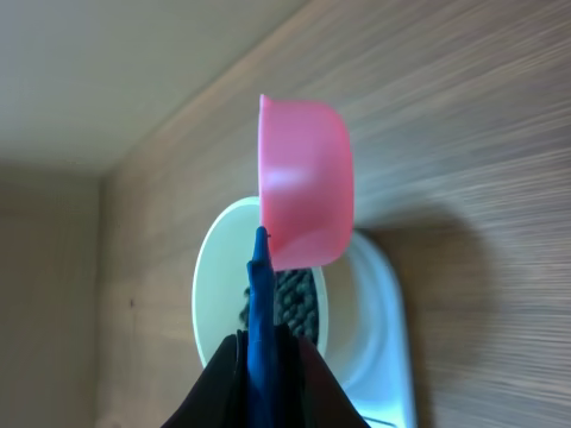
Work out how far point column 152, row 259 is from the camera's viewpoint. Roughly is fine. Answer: Estimated at 0.69 m.
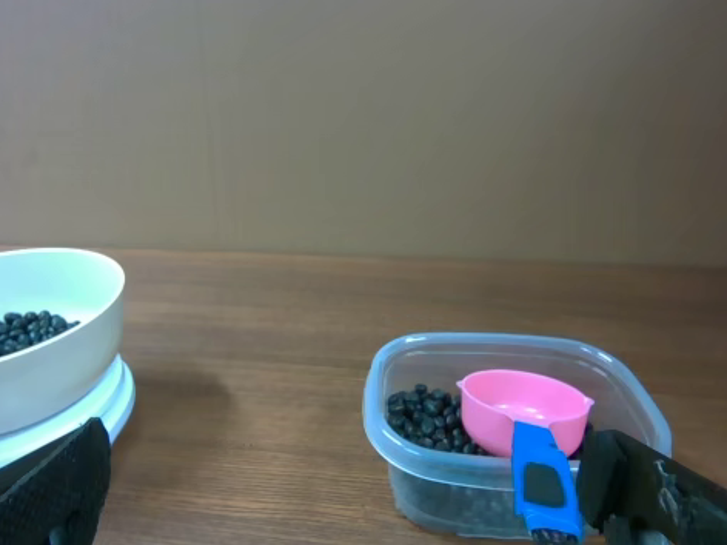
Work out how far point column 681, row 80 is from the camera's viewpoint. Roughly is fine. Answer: Estimated at 0.53 m.
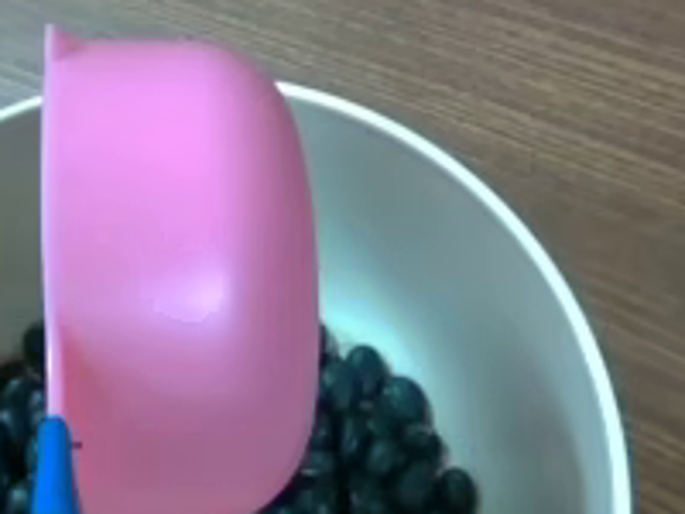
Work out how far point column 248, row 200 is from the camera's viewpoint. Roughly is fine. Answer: Estimated at 0.14 m.
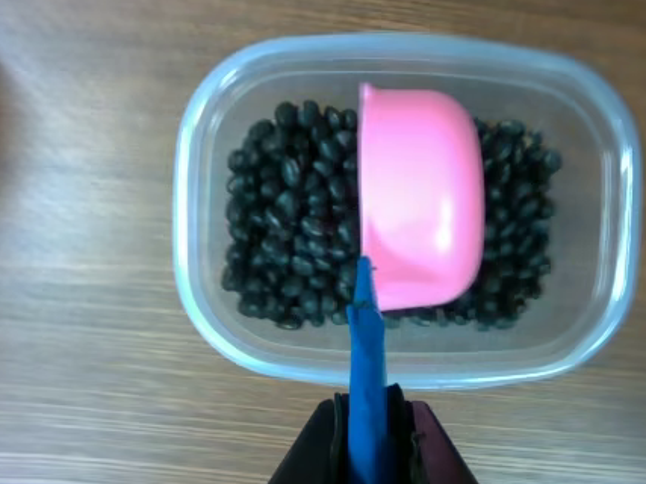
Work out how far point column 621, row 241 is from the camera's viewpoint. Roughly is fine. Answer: Estimated at 0.16 m.
